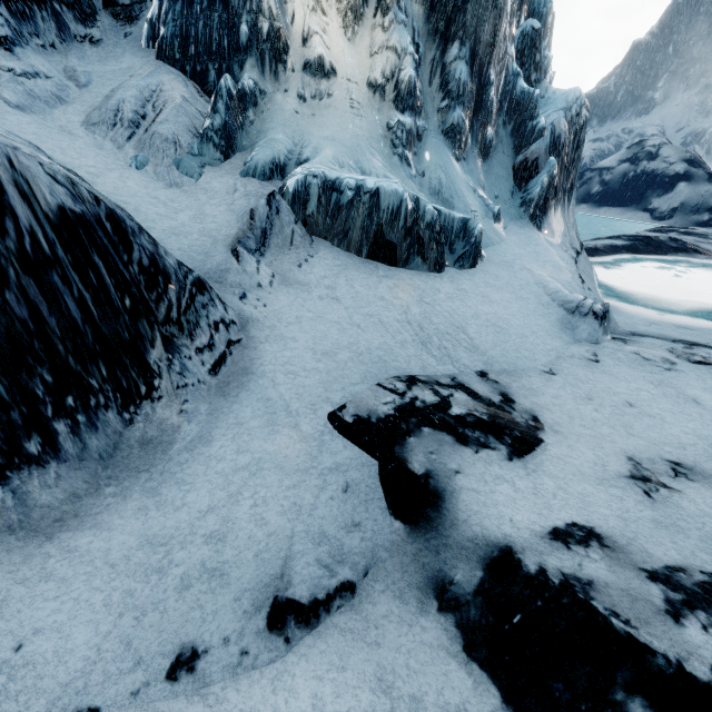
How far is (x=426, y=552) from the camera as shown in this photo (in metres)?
3.18

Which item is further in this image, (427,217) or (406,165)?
(406,165)

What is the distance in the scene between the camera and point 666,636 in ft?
8.06

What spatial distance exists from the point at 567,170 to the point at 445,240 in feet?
28.8

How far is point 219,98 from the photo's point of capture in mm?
7113

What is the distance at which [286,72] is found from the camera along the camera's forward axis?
8.45 m

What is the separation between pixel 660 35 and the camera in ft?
211

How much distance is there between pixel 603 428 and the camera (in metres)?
4.83

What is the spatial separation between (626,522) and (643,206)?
38.3 metres

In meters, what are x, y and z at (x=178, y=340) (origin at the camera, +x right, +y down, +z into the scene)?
(-1.98, -0.17, 3.97)

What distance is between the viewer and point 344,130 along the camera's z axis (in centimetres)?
850

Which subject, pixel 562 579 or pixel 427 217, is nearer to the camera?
pixel 562 579

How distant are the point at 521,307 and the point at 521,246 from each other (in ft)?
11.7

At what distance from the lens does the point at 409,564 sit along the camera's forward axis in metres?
3.11

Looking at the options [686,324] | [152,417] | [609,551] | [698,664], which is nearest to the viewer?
[698,664]

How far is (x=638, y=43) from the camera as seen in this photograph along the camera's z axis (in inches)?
2569

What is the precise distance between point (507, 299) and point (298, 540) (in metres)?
6.58

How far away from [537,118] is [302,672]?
1452cm

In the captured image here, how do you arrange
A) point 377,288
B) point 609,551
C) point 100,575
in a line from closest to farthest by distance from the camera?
point 100,575
point 609,551
point 377,288

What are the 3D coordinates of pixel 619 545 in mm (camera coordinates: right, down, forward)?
(2321, 1673, 3141)

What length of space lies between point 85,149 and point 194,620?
7639 millimetres

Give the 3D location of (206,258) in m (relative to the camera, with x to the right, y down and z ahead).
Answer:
(-2.31, -1.50, 5.49)

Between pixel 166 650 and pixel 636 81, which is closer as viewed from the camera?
pixel 166 650
